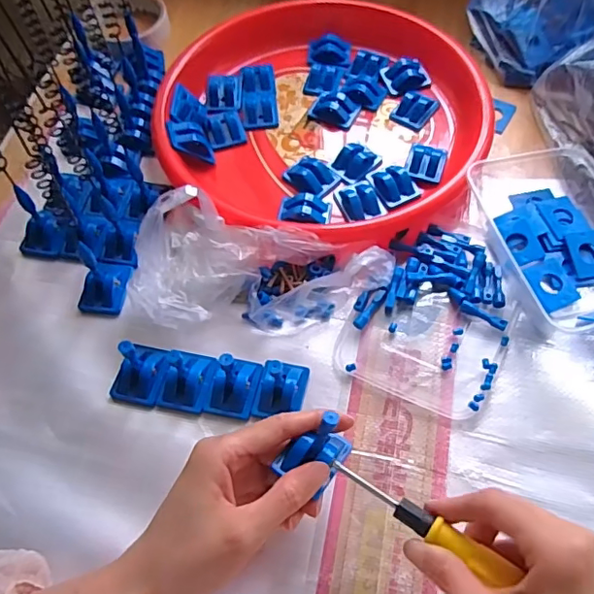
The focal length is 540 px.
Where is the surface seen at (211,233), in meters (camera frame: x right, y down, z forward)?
(-0.066, -0.047, 0.438)

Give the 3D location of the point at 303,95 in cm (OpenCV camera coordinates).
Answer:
(0.9, -19.8, 56.5)

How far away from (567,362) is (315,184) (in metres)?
0.255

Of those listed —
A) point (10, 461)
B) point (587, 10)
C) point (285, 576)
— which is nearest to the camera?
point (285, 576)

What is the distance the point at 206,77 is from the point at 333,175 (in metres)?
0.175

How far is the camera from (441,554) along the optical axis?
27.3 centimetres

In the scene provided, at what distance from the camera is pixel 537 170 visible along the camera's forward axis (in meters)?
0.508

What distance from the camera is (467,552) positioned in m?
0.274

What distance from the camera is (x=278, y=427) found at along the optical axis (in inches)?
12.34

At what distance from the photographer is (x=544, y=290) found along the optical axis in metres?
0.419

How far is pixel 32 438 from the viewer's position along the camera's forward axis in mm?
389

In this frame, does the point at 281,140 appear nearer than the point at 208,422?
No

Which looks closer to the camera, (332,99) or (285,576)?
(285,576)

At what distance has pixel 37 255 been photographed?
47.9cm

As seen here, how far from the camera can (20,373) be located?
0.420 m

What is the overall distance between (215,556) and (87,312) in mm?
242

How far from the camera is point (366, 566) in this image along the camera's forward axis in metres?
0.328

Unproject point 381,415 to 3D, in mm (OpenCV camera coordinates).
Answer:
(62, 87, 381)

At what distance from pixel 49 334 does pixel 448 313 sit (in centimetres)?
31.2

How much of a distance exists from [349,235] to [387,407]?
14.3 cm

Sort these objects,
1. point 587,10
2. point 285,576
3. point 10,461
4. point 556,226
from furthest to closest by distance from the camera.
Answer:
point 587,10
point 556,226
point 10,461
point 285,576

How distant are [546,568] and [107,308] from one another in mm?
354
